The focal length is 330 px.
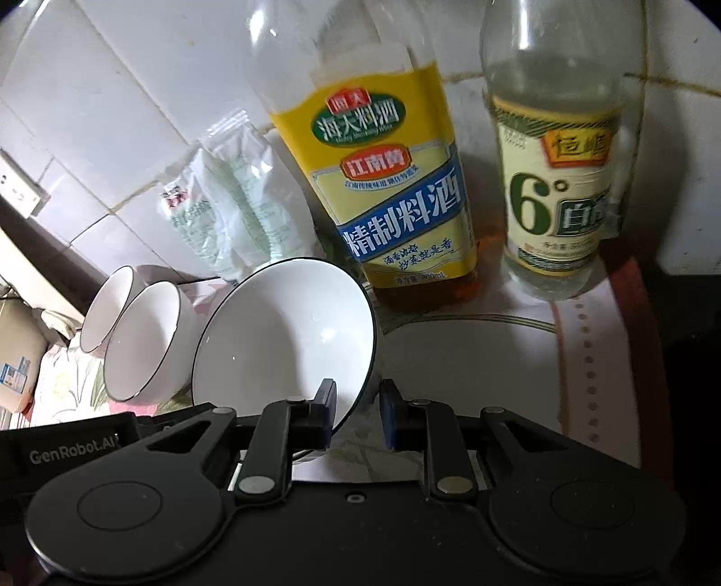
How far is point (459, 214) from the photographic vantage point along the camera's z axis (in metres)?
0.156

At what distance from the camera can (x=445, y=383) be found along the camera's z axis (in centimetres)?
19.7

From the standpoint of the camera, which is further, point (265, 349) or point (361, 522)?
point (265, 349)

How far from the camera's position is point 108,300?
1.152ft

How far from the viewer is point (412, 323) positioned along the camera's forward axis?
0.737 ft

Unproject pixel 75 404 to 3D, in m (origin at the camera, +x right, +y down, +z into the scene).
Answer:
(-0.417, 0.135, 0.356)

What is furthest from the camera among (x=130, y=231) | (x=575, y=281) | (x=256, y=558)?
(x=130, y=231)

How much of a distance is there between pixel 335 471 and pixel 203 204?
198 millimetres

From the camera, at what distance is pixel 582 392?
0.525ft

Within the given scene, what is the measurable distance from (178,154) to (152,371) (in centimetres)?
21.2

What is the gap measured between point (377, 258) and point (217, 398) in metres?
0.118

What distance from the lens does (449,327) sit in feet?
0.702

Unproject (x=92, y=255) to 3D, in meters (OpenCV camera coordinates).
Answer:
(-0.355, -0.078, 0.347)

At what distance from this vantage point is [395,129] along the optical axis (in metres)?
0.117

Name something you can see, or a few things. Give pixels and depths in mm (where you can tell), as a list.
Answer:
- yellow-labelled cooking wine bottle (397, 179): 138 mm
- white powder bag (234, 211): 209 mm
- clear vinegar bottle (558, 171)

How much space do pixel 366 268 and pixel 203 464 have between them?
153mm

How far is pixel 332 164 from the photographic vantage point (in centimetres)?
13.4

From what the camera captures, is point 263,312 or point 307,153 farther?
point 263,312
